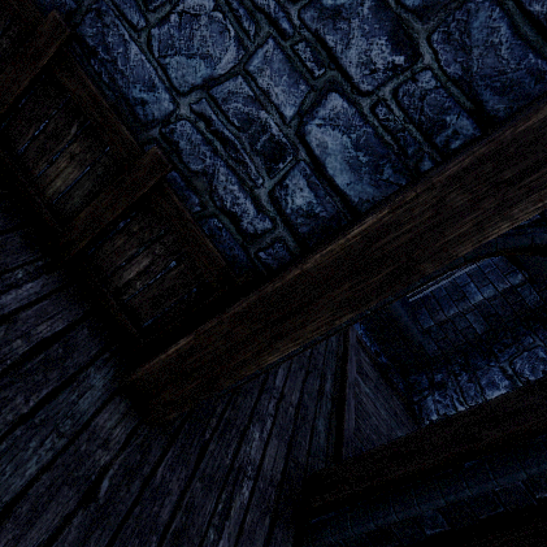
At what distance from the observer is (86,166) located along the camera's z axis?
252 cm

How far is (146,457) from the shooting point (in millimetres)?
2610

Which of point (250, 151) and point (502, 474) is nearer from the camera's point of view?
point (250, 151)

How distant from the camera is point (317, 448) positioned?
4433mm

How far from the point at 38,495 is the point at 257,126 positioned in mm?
2140

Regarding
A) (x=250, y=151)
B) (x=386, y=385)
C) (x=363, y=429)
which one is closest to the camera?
(x=250, y=151)

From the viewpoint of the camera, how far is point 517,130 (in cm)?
181

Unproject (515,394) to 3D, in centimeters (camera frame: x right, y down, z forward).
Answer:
(162, 79, 318)

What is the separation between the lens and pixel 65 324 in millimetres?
2563

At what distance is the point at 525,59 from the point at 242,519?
3178 millimetres

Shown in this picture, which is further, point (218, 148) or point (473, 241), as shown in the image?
point (218, 148)

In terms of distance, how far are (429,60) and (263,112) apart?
2.79 feet

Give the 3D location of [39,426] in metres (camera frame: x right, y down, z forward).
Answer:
(-1.21, 0.78, 2.13)

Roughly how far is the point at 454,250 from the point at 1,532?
2.33m

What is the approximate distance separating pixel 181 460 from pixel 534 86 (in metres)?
2.89

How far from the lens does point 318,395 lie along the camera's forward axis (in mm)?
5150

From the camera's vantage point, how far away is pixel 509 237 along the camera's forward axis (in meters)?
2.39

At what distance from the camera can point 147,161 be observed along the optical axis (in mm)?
2352

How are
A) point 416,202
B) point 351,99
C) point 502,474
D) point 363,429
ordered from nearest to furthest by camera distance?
1. point 416,202
2. point 351,99
3. point 502,474
4. point 363,429

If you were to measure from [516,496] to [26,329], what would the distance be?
10.5 ft

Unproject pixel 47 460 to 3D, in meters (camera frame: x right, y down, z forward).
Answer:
(-1.14, 0.92, 2.09)

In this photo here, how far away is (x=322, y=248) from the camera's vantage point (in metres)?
2.15

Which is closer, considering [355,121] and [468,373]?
[355,121]
